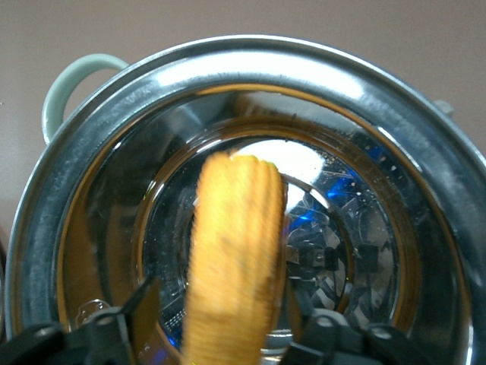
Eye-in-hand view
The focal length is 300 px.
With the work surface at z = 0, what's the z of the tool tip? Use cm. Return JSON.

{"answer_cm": 10.2}

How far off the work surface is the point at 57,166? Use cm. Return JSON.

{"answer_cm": 13.5}

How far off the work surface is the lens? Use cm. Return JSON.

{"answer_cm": 26.1}

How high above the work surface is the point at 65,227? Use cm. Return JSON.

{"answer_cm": 12.4}

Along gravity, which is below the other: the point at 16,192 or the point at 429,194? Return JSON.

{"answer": "point at 16,192"}

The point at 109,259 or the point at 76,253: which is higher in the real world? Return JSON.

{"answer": "point at 76,253"}

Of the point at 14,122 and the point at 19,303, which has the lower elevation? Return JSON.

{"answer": "point at 14,122"}

